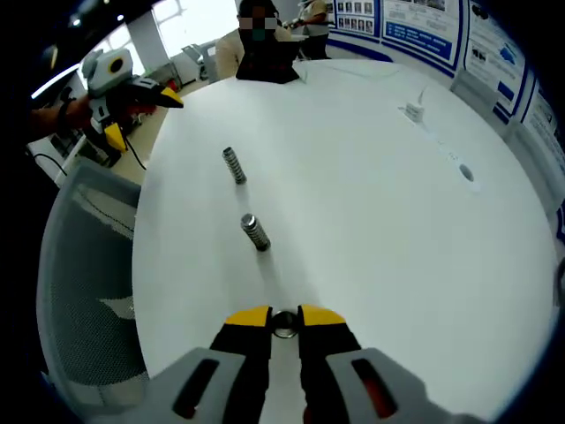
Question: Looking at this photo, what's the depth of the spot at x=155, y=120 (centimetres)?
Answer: 228 cm

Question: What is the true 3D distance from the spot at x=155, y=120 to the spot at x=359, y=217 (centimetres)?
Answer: 354 cm

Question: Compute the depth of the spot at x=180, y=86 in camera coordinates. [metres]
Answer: 2.83 m

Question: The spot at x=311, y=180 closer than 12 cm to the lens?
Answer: no

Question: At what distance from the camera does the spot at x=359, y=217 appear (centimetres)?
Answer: 20 cm

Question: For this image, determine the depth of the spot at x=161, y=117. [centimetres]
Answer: 229 cm

